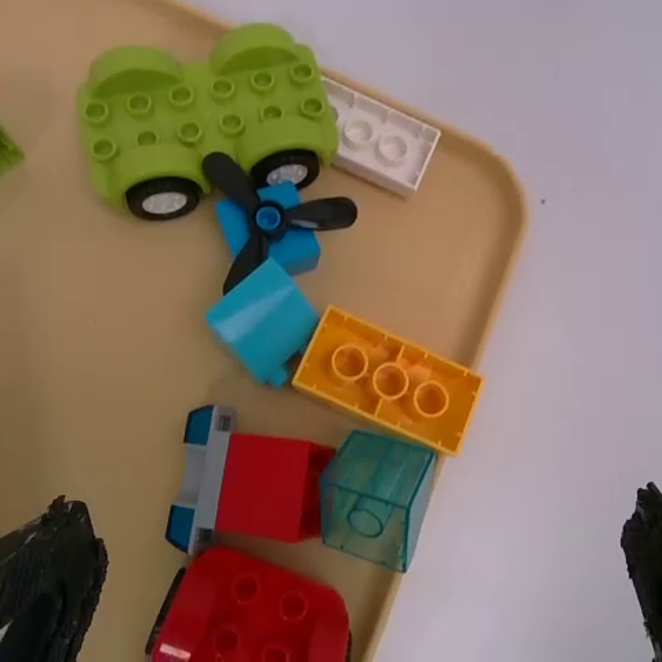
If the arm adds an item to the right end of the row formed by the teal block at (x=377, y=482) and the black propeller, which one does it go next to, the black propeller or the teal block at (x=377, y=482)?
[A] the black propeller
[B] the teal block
B
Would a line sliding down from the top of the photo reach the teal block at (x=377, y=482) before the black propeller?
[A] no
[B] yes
A
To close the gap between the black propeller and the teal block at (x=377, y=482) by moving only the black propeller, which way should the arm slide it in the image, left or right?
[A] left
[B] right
B
